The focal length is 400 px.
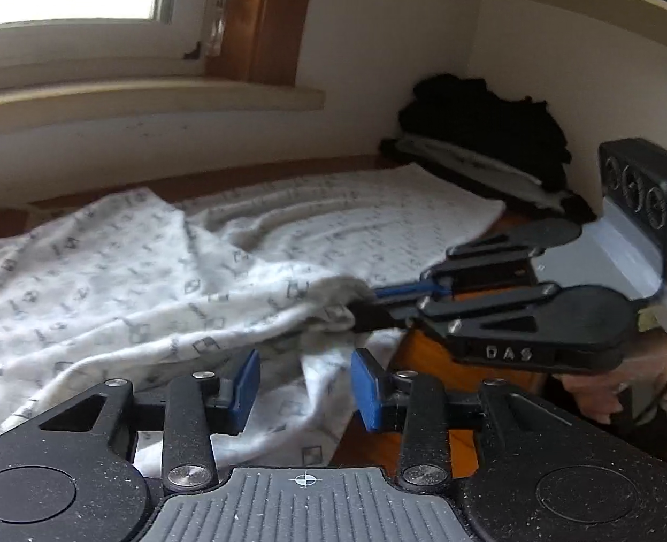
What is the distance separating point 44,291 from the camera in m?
0.200

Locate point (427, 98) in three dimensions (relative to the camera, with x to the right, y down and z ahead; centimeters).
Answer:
(19.0, -34.0, 72.7)

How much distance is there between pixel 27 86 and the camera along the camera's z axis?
300mm

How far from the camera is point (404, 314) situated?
0.192 m

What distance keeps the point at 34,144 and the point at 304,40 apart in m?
0.374

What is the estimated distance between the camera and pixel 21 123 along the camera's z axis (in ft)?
0.791

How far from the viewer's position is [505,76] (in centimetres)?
80.0

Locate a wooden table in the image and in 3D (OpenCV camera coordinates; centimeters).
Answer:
(426, 355), at (6.0, 5.4, 25.1)

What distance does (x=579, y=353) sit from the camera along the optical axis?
0.427 feet

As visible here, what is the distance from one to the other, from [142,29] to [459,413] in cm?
52.3

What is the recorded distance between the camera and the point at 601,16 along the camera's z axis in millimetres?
588

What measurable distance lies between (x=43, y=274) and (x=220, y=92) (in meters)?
0.273

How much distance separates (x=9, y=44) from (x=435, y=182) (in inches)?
24.42

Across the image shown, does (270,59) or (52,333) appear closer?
(52,333)

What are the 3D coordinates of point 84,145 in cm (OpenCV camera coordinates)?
(-24.9, -12.6, 33.1)

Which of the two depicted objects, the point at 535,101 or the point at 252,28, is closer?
the point at 252,28

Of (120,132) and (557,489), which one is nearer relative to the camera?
(557,489)

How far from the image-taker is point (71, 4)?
319 millimetres
